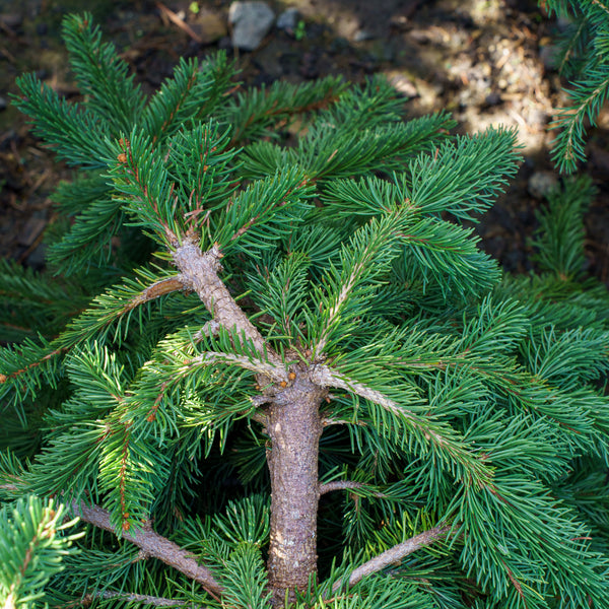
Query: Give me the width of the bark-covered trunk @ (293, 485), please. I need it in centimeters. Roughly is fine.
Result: approx. 3 centimeters
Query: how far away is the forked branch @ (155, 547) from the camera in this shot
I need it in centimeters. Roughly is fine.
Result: approx. 53 centimeters
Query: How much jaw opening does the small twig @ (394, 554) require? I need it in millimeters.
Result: approx. 10 millimeters
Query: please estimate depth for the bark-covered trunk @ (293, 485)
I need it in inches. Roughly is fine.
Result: approx. 21 inches
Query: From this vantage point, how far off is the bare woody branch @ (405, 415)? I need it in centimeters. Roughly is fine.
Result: approx. 48 centimeters
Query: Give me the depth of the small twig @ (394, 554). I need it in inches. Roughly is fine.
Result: approx. 20 inches
